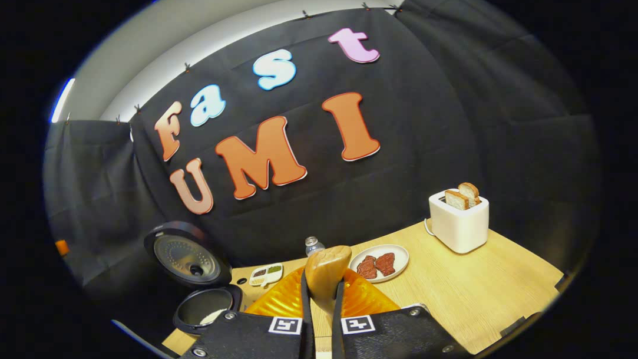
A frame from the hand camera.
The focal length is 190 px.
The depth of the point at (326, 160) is 743 mm.
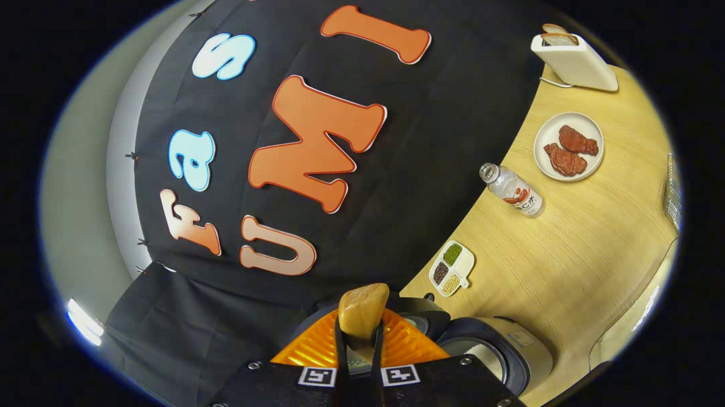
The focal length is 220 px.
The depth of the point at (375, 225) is 690 mm.
